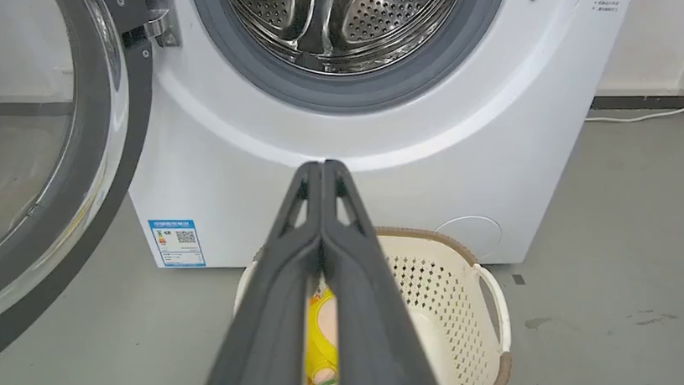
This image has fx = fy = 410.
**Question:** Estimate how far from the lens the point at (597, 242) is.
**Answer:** 78.0 centimetres

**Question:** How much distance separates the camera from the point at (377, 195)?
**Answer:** 58.4 centimetres

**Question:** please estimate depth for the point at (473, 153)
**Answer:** 54.1 centimetres

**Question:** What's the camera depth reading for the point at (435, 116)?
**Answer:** 52.2 centimetres

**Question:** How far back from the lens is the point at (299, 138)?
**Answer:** 53.9 centimetres

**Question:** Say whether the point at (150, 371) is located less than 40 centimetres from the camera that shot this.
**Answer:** no

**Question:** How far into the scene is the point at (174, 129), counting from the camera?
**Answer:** 50.3 centimetres

